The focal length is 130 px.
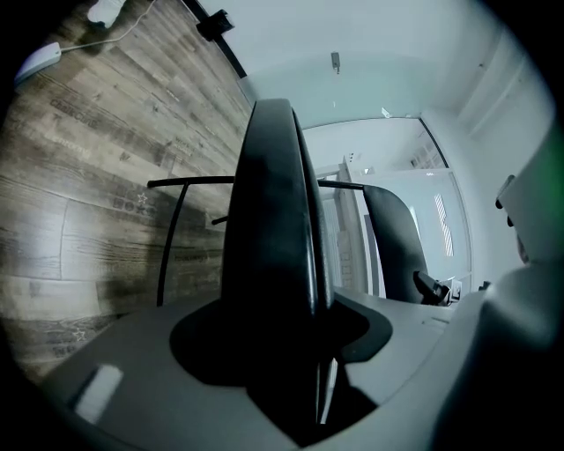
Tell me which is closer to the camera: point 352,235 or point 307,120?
point 352,235

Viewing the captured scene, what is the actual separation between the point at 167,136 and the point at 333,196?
4.138 ft

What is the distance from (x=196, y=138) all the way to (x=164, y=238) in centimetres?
51.6

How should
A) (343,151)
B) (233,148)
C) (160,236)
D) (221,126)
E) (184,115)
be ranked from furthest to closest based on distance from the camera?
(343,151), (233,148), (221,126), (184,115), (160,236)

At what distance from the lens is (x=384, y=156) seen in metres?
2.43

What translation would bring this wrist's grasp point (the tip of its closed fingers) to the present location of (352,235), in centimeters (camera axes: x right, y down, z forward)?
(39.7, 1.2, 58.2)

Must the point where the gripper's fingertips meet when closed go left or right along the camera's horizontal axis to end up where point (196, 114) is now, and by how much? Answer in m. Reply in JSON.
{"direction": "left", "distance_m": 0.467}

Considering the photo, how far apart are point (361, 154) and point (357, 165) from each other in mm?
398

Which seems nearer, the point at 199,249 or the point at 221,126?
the point at 199,249

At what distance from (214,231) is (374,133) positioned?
9.552 ft

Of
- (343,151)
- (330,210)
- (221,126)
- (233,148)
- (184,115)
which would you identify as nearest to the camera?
(184,115)

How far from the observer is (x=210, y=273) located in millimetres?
569

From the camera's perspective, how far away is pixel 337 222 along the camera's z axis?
3.789ft

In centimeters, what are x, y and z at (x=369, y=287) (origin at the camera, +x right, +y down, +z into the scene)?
(47.3, 34.0, 59.2)

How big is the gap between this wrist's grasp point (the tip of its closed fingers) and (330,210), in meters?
1.22

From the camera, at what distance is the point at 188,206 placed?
50.5 centimetres

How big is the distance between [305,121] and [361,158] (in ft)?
6.13

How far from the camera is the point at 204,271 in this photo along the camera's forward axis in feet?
1.76

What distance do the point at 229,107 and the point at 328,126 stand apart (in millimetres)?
1348

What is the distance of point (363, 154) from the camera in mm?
2452

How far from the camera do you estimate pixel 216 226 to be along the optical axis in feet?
2.15

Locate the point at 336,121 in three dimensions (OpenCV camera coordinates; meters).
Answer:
(0.744, -1.385, 1.449)

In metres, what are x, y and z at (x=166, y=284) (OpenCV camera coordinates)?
(-0.403, 0.217, 0.362)

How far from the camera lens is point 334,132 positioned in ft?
6.32

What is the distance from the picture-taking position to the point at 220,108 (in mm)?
728

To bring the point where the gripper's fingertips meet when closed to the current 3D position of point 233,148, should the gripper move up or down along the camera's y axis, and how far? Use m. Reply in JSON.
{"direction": "up", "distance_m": 0.610}

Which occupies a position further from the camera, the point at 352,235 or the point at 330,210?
the point at 330,210
